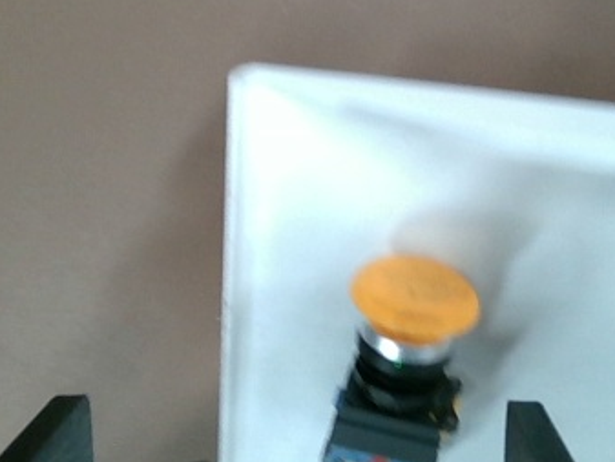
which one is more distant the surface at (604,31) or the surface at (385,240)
The surface at (604,31).
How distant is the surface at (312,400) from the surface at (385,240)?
72 millimeters.
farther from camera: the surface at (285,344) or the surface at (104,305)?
The surface at (104,305).
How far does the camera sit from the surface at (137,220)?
490 millimeters.
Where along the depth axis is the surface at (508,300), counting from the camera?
222 millimeters.
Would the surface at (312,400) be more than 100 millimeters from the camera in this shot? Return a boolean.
True
